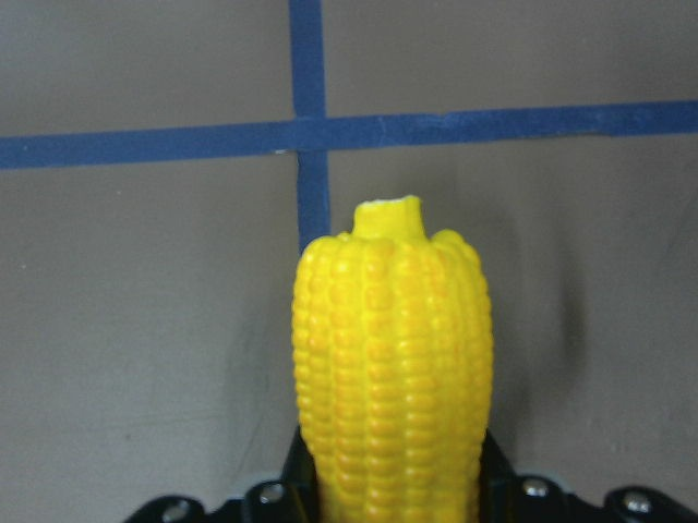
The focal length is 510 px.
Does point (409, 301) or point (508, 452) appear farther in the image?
point (508, 452)

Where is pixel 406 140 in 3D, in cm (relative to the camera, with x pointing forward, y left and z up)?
(15.6, -1.7, 3.8)

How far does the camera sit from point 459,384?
11.7 cm

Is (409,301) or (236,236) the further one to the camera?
(236,236)

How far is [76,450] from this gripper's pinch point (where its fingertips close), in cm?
9.9

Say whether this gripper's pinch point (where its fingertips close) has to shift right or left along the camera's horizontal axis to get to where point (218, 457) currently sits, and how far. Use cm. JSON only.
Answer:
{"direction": "left", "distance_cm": 5.4}

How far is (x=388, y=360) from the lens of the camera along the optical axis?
11.5cm

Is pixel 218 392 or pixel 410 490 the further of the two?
pixel 218 392

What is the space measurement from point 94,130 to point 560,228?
0.148 metres

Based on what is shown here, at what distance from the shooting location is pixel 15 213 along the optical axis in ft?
0.521

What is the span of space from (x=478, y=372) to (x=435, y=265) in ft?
0.090

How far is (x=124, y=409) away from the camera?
16.0 centimetres

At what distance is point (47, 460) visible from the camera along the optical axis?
161 millimetres

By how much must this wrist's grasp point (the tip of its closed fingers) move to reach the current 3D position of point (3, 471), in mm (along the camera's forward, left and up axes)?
(1, 123, -9)

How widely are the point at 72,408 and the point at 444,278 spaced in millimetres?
125

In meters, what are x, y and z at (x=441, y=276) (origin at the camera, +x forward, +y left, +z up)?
(0.119, -0.021, -0.003)

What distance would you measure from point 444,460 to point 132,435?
10.1 centimetres

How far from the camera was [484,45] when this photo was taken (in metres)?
0.155

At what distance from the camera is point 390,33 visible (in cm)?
15.5

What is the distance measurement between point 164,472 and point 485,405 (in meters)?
0.104

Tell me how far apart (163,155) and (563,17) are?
130 mm

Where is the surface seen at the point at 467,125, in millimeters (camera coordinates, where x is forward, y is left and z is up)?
(156, -36, 42)

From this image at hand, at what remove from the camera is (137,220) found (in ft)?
0.519

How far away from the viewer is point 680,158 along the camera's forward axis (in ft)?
0.509
